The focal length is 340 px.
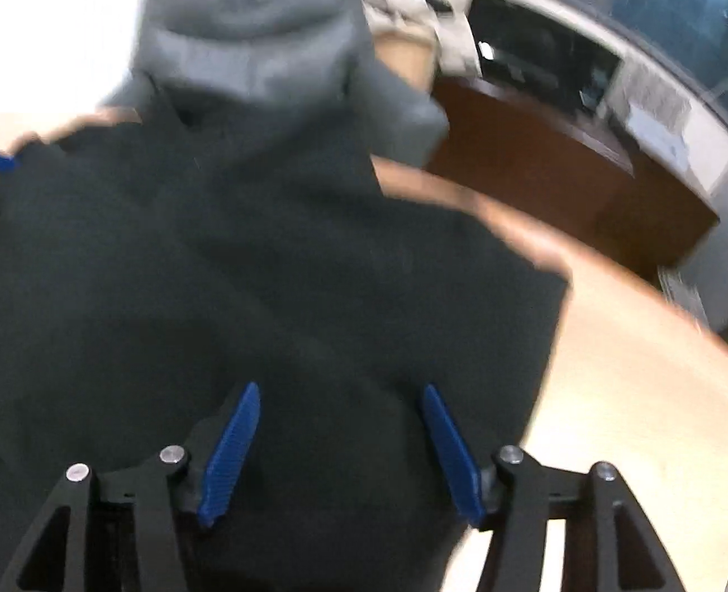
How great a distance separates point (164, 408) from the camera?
0.124 metres

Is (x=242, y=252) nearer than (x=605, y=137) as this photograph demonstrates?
Yes

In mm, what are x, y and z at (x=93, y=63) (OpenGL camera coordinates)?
(-722, 638, -545)

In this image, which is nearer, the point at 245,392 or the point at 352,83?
the point at 245,392

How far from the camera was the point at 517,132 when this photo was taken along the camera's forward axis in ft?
3.065

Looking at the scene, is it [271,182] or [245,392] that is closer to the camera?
[245,392]

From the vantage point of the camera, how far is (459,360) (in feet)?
0.456

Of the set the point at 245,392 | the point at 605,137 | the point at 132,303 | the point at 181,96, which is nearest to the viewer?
the point at 245,392

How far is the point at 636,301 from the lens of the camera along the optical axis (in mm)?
201

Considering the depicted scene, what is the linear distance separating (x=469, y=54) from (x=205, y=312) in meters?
1.103

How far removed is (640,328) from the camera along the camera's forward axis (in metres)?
0.187

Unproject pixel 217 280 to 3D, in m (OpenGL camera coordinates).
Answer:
(-0.072, 0.007, -0.158)

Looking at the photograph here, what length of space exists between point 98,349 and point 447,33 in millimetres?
1164

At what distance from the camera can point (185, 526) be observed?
0.056m

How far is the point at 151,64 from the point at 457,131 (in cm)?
93.5

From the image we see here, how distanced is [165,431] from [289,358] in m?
0.063

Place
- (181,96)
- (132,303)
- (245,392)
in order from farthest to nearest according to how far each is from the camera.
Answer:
1. (181,96)
2. (132,303)
3. (245,392)

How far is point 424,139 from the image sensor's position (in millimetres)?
594

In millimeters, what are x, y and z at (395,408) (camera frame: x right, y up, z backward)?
(12, -42, -125)

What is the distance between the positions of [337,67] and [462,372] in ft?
2.936

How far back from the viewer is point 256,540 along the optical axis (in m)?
0.098

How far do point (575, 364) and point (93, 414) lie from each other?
0.254 m

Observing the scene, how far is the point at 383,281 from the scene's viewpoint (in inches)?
6.27
